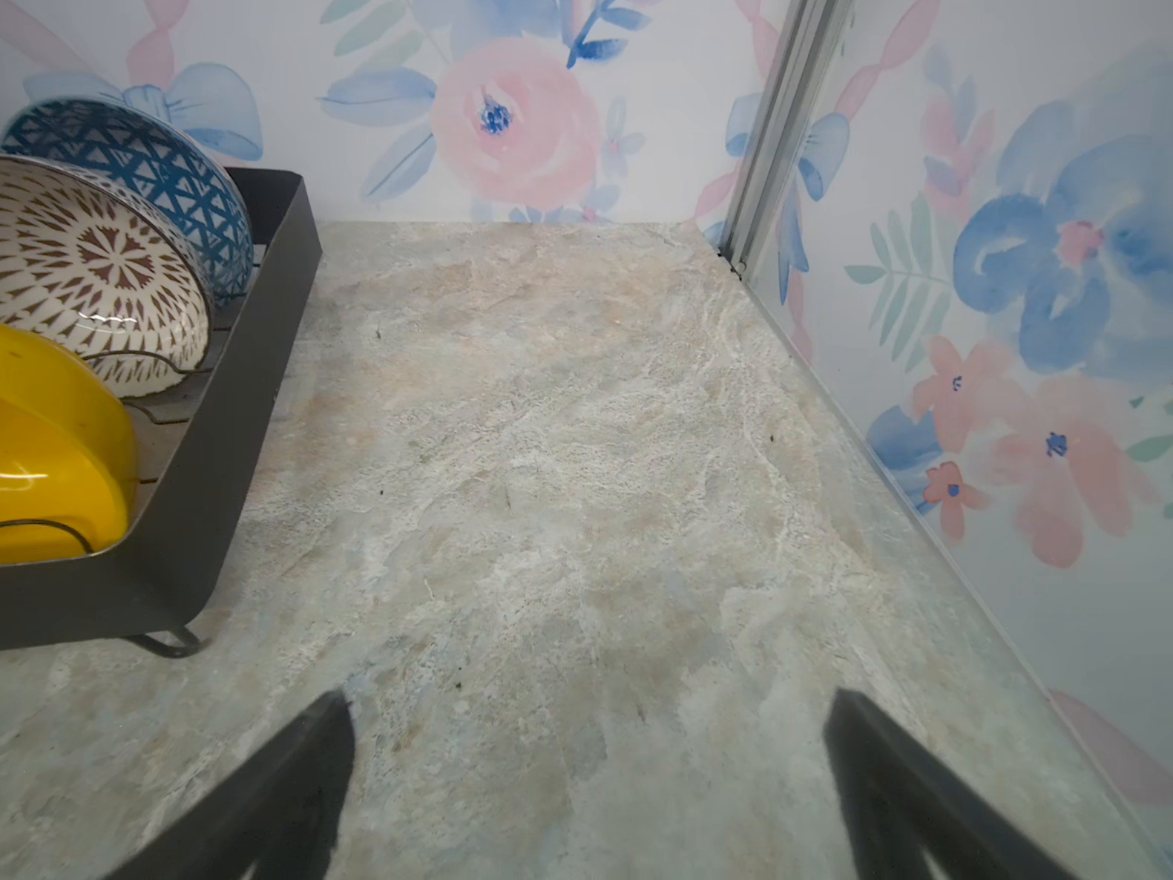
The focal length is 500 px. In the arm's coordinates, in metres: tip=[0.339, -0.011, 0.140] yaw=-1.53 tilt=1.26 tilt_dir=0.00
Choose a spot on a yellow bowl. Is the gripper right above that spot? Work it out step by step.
Yellow bowl: pixel (2, 435)
Where the gripper would land: (548, 844)
Offset right in the picture ≈ -0.232 m
Offset up in the picture ≈ 0.118 m
Picture right, in the arm's axes = (cos(yaw), sin(yaw)) = (cos(-1.53), sin(-1.53)) = (0.041, -0.999)
Picture up, in the arm's axes = (-sin(yaw), cos(yaw)) = (0.999, 0.041)
Move = offset right × picture right + offset up × picture up = -0.232 × (0.041, -0.999) + 0.118 × (0.999, 0.041) = (0.108, 0.237) m
Target = tip + move = (0.339, -0.011) + (0.108, 0.237) = (0.447, 0.226) m
Distance to move = √(0.108² + 0.237²) = 0.260 m
Lined up (within 0.02 m)? 0.260 ≥ 0.02, so no
